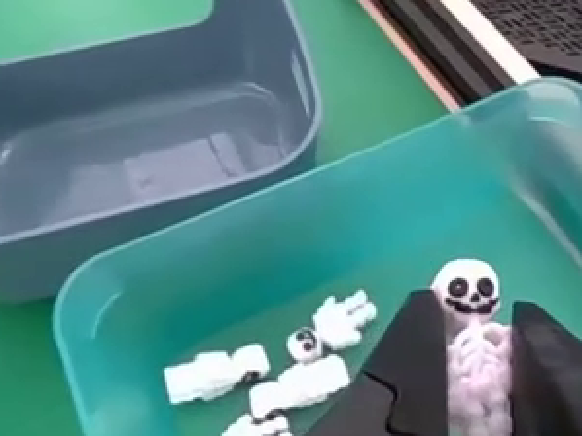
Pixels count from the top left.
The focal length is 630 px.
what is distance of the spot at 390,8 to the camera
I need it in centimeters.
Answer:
31.9
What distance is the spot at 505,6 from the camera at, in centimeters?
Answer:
70.2
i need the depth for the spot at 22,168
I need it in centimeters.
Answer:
30.3
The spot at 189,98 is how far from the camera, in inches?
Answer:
12.2
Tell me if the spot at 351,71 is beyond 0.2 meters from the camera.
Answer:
Yes.
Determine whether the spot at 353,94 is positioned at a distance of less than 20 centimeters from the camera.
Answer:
No.
